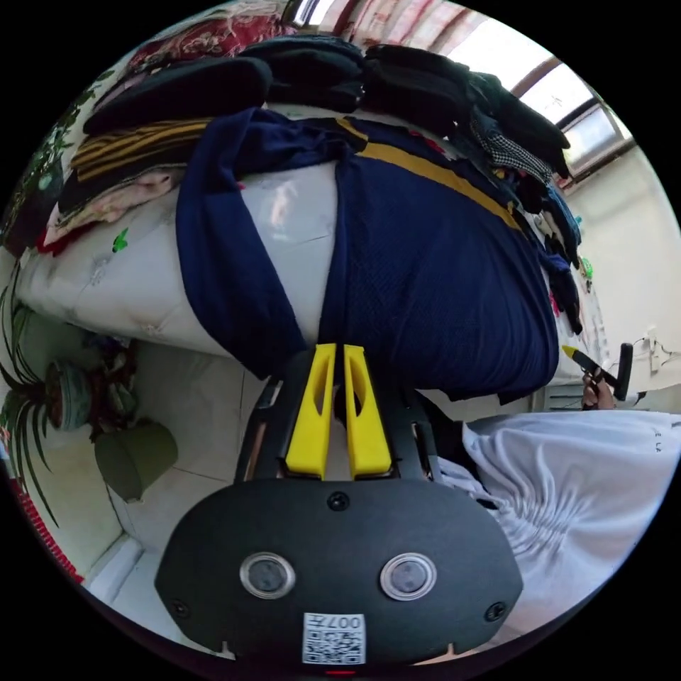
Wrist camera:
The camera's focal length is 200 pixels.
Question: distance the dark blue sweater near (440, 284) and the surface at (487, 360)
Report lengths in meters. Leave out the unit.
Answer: 0.127

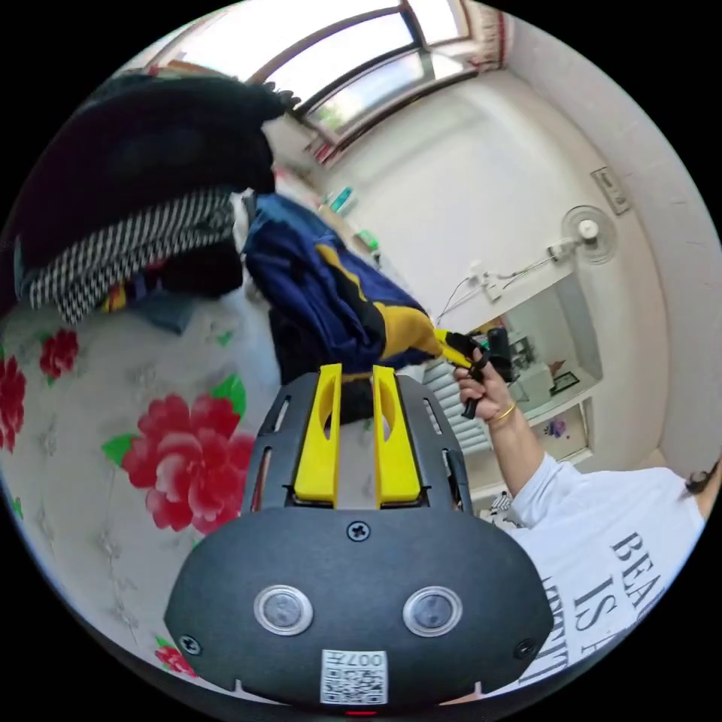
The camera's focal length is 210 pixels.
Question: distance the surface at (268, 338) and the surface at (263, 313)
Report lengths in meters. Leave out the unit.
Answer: 0.049

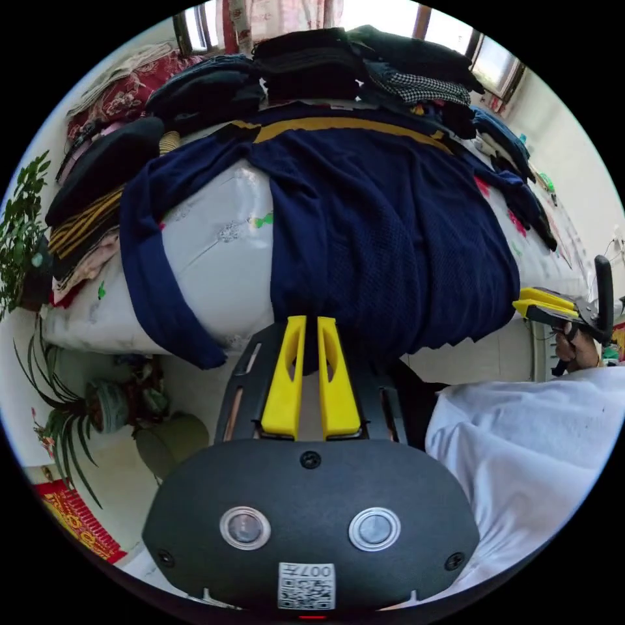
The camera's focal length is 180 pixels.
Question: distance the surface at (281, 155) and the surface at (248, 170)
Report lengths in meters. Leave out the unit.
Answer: 0.056

